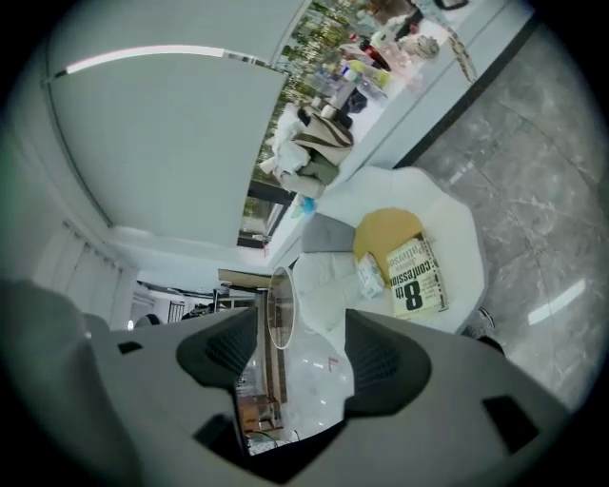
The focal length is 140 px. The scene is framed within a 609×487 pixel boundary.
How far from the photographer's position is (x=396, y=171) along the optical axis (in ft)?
1.790

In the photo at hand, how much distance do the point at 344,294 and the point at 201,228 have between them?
1491 mm

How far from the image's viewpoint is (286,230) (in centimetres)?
128.1

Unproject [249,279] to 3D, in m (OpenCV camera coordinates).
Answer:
(-0.858, 0.620, 2.213)

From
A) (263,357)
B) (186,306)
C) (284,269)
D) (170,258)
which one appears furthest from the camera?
(186,306)

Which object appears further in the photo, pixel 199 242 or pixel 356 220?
pixel 199 242

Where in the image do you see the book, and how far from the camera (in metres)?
[415, 277], 0.385 metres

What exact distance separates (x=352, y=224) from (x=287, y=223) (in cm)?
64.0

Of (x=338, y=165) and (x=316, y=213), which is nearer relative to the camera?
(x=338, y=165)

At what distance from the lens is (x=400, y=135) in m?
0.543

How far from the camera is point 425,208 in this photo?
1.454 feet

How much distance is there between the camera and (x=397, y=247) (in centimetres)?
52.9

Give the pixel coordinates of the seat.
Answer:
[461,228]

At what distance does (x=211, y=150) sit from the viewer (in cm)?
70.4

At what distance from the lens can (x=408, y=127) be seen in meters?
0.503

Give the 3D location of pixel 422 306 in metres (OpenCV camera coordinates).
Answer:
(0.343, 0.190, 0.325)

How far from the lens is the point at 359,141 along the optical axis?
0.579 metres

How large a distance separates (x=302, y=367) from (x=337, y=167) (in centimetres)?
194.7

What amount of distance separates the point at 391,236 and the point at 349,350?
1.975 feet
